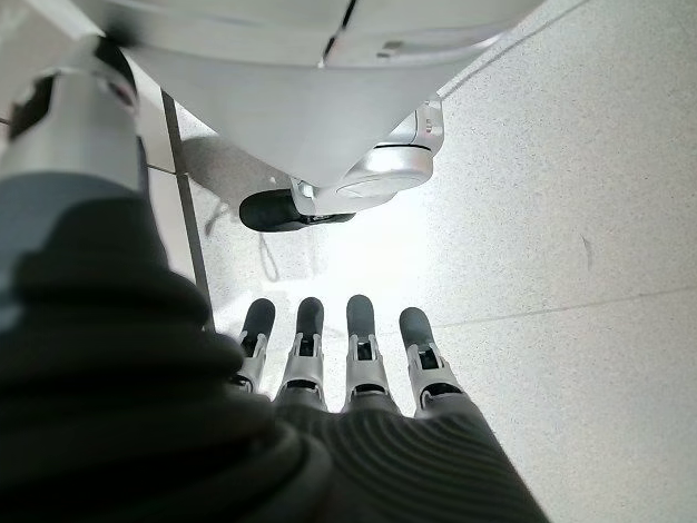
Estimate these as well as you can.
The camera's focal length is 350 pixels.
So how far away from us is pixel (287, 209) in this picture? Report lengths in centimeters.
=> Maybe 51.8cm.
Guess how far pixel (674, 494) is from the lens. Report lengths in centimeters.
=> The depth is 70.2cm.
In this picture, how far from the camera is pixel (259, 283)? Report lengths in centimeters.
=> Close to 59.1cm.
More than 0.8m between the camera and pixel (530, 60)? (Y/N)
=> N
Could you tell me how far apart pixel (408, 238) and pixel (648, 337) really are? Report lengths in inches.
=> My estimate is 17.6in.
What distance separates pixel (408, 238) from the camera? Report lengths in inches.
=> Pixel (408, 238) sits about 24.0in away.
